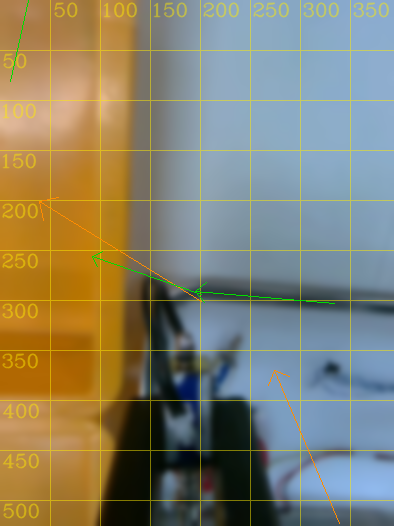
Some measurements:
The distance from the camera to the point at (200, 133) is 21.9 cm.
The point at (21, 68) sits 19.8 cm from the camera.
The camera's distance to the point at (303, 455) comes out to 30.8 cm.
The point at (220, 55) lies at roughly 20.7 cm from the camera.
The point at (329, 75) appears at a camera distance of 21.6 cm.
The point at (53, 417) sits 19.7 cm from the camera.
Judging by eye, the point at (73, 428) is 20.1 cm from the camera.
